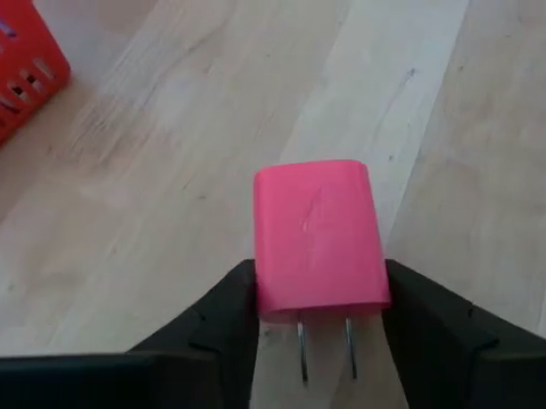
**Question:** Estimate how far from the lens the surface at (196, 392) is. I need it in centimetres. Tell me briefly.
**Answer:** The surface at (196, 392) sits 5 centimetres from the camera.

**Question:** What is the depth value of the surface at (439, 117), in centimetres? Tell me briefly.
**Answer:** The surface at (439, 117) is at a depth of 14 centimetres.

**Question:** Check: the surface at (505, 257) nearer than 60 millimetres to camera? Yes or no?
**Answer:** no

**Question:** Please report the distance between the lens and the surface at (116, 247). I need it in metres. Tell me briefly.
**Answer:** The estimated depth of the surface at (116, 247) from the camera is 0.14 metres.

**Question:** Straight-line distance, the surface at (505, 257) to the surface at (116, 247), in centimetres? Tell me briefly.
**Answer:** The distance from the surface at (505, 257) to the surface at (116, 247) is 14 centimetres.

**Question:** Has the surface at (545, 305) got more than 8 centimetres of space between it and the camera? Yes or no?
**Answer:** yes

